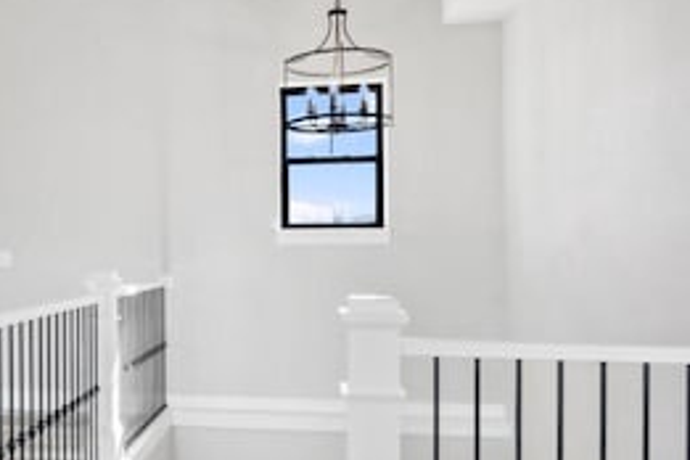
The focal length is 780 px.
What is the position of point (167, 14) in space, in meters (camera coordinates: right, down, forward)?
(-1.21, -1.45, 5.15)

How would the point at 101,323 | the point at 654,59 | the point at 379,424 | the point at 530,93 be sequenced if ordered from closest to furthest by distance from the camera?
the point at 379,424 < the point at 654,59 < the point at 101,323 < the point at 530,93

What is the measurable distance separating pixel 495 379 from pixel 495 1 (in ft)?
7.65

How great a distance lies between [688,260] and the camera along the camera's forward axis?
2777 mm

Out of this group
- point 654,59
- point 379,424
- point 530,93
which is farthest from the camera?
point 530,93

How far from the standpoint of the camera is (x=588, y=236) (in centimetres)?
368

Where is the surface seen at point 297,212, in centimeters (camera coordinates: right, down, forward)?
(-35, -11, 527)

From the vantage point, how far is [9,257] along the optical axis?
5.03 m

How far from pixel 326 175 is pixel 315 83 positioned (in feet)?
2.02

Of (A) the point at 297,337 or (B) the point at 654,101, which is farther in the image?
(A) the point at 297,337

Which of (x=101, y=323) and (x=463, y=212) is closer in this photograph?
(x=101, y=323)

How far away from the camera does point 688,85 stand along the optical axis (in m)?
2.76

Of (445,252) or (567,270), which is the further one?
(445,252)

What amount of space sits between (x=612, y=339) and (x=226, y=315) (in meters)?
2.57

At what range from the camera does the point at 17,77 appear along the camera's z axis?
16.7 feet

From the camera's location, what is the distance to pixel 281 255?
518cm

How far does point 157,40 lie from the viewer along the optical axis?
5149 mm

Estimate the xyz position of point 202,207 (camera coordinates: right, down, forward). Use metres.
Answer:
(-0.98, -0.15, 5.14)

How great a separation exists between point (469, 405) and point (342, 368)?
83cm

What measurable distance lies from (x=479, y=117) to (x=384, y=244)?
1002 mm

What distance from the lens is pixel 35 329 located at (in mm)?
2887

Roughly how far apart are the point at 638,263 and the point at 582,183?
2.23 feet

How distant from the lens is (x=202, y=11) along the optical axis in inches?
204
